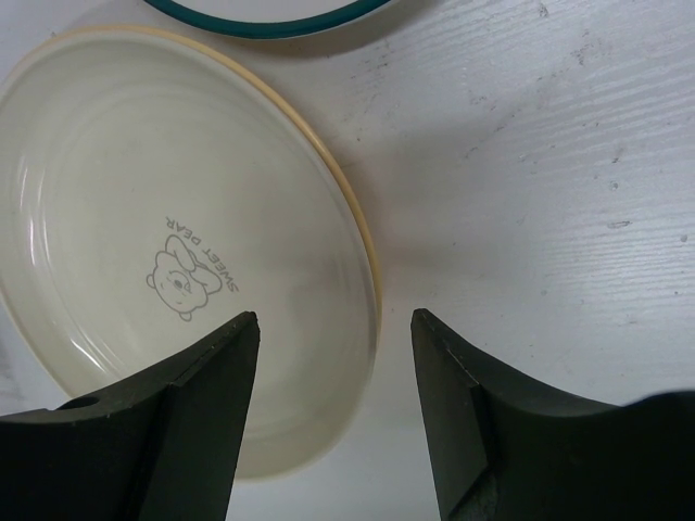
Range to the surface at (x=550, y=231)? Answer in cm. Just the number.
15.6

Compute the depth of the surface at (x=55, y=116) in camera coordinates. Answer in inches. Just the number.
6.8

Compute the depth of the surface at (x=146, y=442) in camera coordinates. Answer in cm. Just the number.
6.8

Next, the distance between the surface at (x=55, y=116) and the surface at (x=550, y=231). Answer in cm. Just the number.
20.0

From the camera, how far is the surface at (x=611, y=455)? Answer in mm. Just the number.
41

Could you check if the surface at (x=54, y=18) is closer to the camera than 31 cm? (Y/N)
Y

